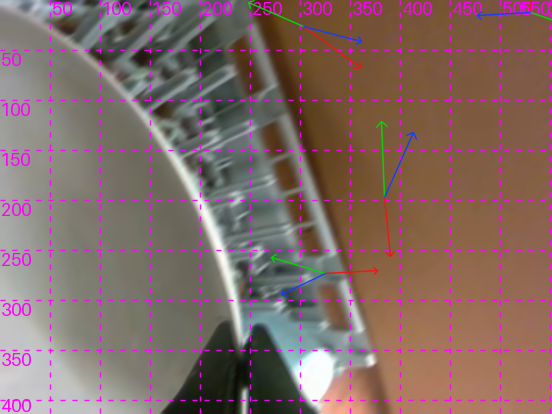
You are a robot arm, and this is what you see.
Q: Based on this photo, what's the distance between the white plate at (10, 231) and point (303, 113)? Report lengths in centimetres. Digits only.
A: 50.5
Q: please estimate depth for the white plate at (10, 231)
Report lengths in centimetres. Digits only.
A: 14.9
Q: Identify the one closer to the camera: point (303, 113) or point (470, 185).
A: point (470, 185)
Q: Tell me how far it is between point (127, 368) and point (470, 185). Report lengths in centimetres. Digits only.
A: 49.4
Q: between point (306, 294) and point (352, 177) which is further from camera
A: point (352, 177)
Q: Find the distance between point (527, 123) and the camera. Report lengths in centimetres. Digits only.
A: 46.6
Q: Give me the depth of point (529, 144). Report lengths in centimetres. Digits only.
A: 47.0
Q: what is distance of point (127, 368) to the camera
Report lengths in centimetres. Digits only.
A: 14.7
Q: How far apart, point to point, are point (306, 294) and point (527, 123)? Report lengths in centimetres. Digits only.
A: 32.7
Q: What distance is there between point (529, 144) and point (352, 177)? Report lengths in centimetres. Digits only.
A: 22.1
